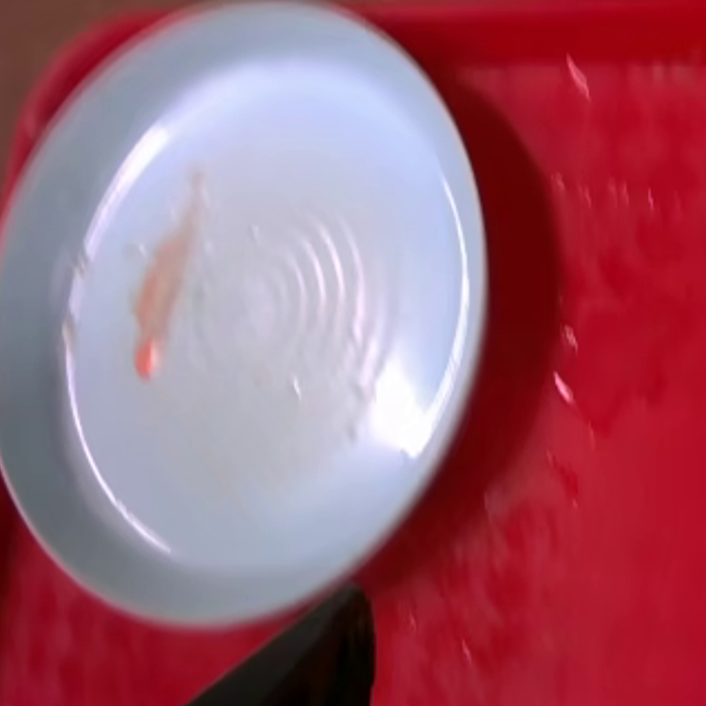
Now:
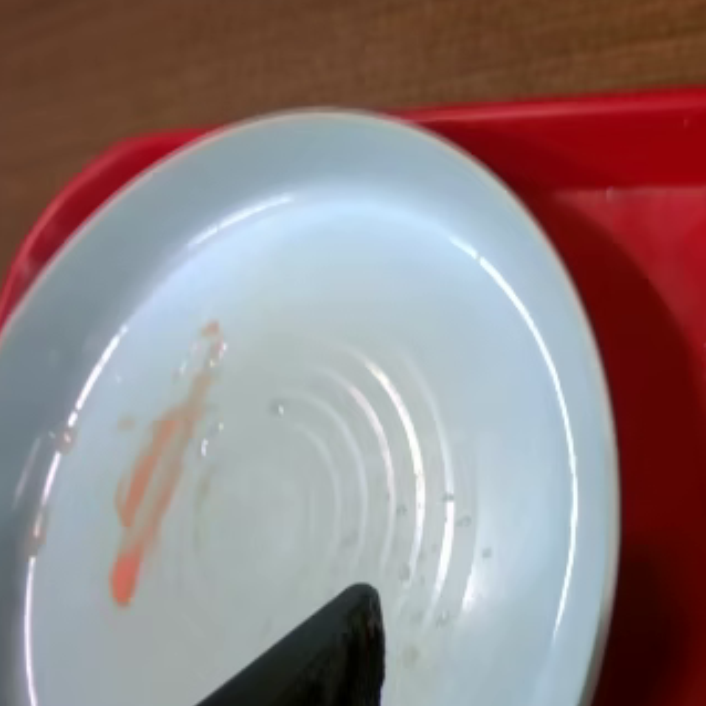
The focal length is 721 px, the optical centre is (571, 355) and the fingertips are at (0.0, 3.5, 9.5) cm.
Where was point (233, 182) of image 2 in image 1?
[206, 59]
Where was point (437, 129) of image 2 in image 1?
[370, 18]
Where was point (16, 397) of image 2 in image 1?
[39, 228]
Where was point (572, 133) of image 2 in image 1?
[469, 23]
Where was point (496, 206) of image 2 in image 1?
[419, 94]
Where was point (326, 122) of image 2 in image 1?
[280, 13]
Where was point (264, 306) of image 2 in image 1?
[237, 160]
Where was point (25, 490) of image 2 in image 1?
[56, 298]
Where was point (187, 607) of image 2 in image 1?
[195, 376]
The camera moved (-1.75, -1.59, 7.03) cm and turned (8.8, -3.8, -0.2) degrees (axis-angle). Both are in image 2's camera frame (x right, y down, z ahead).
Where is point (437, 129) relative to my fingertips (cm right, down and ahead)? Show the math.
Same point in image 1: (370, 18)
Lens distortion: small
Without the rotation = (370, 18) rotated by (-8.8, 3.8, 0.2) degrees = (431, 148)
Disparity in y = 148 - 129 = 19 px
Pixels from centre = 148 - 355 = -207 px
Depth = (focal length * move down - pixels from centre * move ahead) / disparity = (721 * (-1.59) - (-207) * 7.03) / 19 = (-1146.39 - (-1455.21)) / 19 = 308.82 / 19 = 16.3 cm
Right of the camera = (x - centre x) * depth / focal length = (437 - 571) * 16.3 / 721 = -3.0 cm
Down from the camera = (y - centre y) * depth / focal length = (129 - 355) * 16.3 / 721 = -5.1 cm
Offset = (right, down, depth) - fingertips = (-3.0, -5.1, 16.3) - (0.0, 3.5, 9.5) = (-3.0, -8.6, 6.8) cm
Would closing now pinch that exact spot? no
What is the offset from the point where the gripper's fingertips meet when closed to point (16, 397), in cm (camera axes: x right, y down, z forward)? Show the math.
Same point in image 1: (39, 228)
Lens distortion: small
Without the rotation = (39, 228) rotated by (-8.8, 3.8, 0.2) degrees = (117, 341)
Disparity in x = 117 - 16 = 101 px
Pixels from centre = 117 - 571 = -454 px
Depth = (focal length * move right - pixels from centre * move ahead) / disparity = (721 * (-1.75) - (-454) * 7.03) / 101 = (-1261.75 - (-3191.62)) / 101 = 1929.87 / 101 = 19.1 cm
Right of the camera ≈ -14.9 cm
Down from the camera ≈ 1.1 cm
Offset = (right, down, depth) - fingertips = (-14.9, 1.1, 19.1) - (0.0, 3.5, 9.5) = (-14.9, -2.4, 9.6) cm
Would closing now pinch that exact spot? no
